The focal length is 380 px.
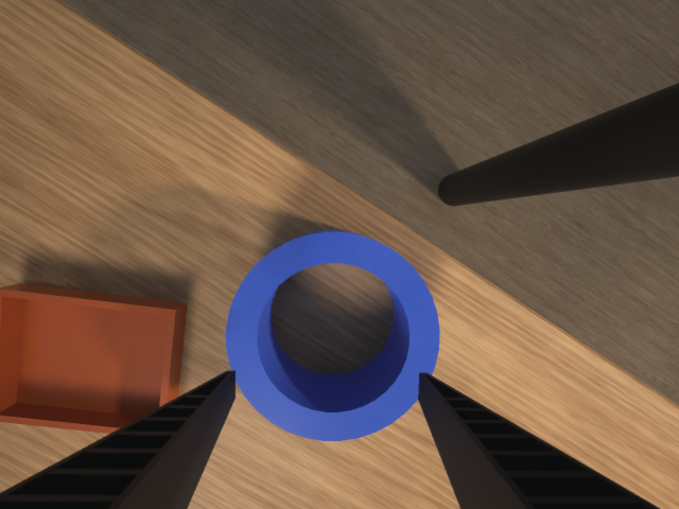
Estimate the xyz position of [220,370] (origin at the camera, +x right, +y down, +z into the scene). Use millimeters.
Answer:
(-75, 73, 237)

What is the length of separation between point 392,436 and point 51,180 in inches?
10.28

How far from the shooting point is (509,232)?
3.525ft

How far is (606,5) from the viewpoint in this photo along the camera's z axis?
3.376ft

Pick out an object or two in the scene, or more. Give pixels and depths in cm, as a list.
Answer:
- tray (86,356): 23.0 cm

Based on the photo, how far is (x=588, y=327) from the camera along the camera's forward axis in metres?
1.10

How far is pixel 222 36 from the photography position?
1009mm

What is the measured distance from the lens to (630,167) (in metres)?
0.40

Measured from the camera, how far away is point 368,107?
103.5 cm

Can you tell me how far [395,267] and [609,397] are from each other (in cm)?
18.1

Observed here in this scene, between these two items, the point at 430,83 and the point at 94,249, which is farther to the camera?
the point at 430,83

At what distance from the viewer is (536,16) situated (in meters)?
1.03

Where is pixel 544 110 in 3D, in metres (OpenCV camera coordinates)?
(0.570, -0.399, 1.048)

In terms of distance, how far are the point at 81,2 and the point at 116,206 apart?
113.3 cm

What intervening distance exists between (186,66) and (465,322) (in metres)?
1.07

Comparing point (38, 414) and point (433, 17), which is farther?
point (433, 17)

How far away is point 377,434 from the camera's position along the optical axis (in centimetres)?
24.3
